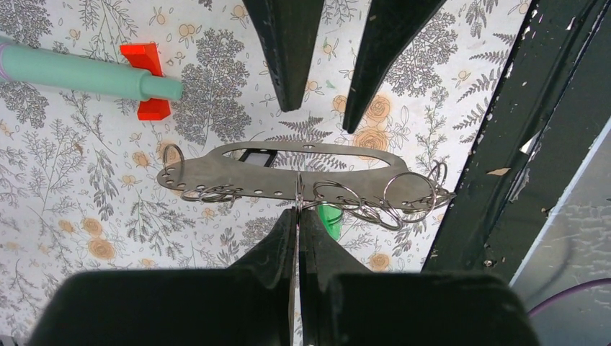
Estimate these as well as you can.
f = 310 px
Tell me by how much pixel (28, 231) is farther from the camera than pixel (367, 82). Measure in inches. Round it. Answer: 14 inches
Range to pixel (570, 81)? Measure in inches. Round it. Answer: 12 inches
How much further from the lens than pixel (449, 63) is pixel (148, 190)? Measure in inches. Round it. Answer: 4 inches
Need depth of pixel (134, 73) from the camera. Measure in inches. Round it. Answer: 12 inches
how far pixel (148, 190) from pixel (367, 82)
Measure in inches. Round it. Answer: 15 inches
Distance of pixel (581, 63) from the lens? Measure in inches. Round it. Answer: 12 inches
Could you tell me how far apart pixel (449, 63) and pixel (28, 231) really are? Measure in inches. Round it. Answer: 23 inches
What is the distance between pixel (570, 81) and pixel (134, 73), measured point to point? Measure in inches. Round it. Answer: 17 inches
